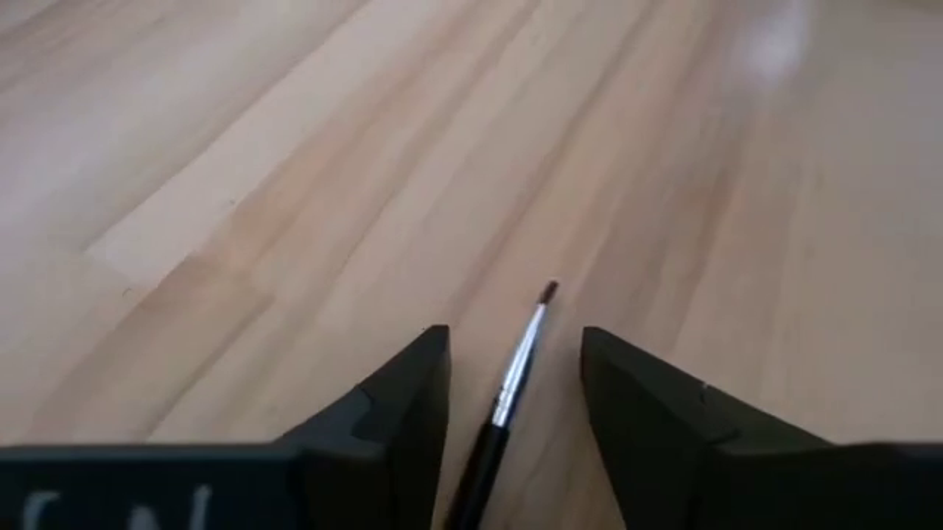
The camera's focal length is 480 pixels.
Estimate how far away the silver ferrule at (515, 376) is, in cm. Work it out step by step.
True size ≈ 2.9 cm
Endpoints: (498, 426), (541, 304)
Apparent size = √((541 - 498)² + (426 - 304)²) = 129 px
Distance = focal length × true size / apparent size = 480 × 2.9 / 129 = 10.8 cm
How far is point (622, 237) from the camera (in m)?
0.12
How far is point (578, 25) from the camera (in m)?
0.16
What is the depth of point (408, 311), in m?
0.11
